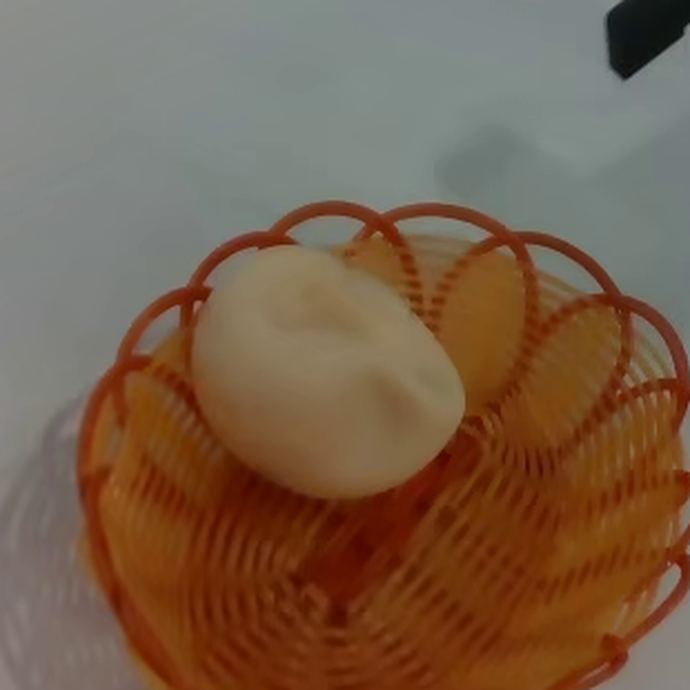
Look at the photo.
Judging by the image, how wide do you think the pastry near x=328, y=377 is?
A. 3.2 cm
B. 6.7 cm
B. 6.7 cm
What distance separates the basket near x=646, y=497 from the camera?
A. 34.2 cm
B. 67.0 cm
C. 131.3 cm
A. 34.2 cm
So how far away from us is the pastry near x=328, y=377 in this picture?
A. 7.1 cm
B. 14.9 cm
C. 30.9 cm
C. 30.9 cm
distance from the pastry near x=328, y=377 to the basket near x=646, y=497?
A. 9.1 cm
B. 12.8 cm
A. 9.1 cm
